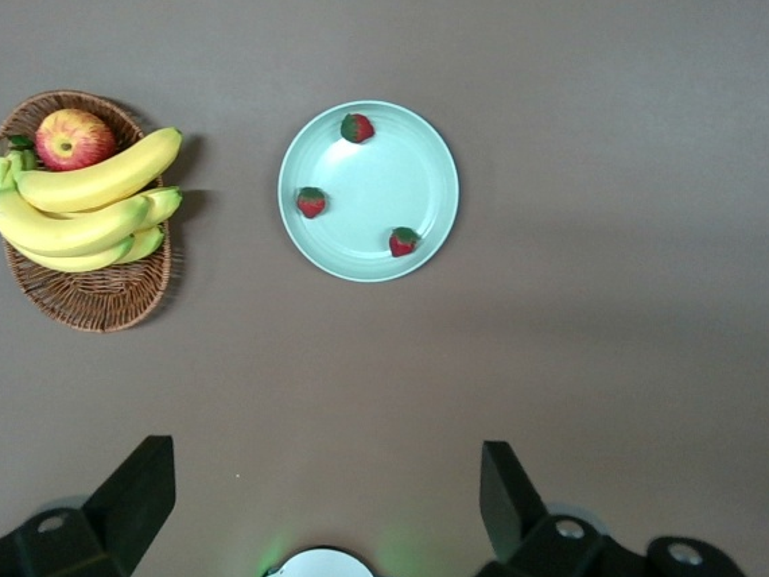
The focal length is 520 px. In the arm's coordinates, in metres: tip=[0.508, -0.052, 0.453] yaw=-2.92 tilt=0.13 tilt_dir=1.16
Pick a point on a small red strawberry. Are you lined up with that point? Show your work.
Small red strawberry: at (403, 239)
Where the gripper would land: (382, 250)
Offset right in the image: about 0.024 m
Offset up in the image: about 0.016 m
Image right, in the arm's axes = (cos(yaw), sin(yaw)) = (cos(-2.92), sin(-2.92)) = (-0.976, -0.220)
Image up, in the arm's axes = (-sin(yaw), cos(yaw)) = (0.220, -0.976)
Move = offset right * image right + offset up * image up = 0.024 * (-0.976, -0.220) + 0.016 * (0.220, -0.976) = (-0.020, -0.021) m
New position = tip + move = (0.508, -0.052) + (-0.020, -0.021) = (0.488, -0.073) m
Distance to move = sqrt((-0.020)^2 + (-0.021)^2) = 0.029 m
Lined up (within 0.02 m)? 0.029 >= 0.02, so no
